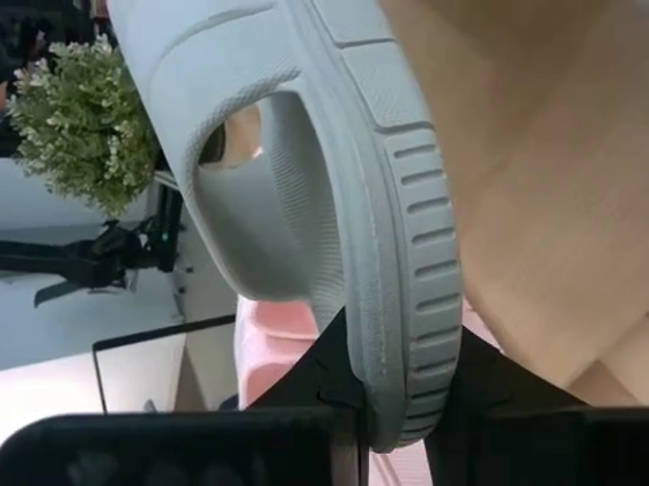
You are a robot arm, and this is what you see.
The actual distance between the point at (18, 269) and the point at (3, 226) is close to 3580 mm.
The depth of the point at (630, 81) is 133 mm.
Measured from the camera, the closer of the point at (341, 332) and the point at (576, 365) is the point at (341, 332).
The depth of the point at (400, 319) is 69 mm.
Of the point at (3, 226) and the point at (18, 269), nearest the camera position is the point at (18, 269).
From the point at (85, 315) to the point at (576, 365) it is 4063 mm.
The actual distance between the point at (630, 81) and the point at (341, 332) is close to 127 mm.
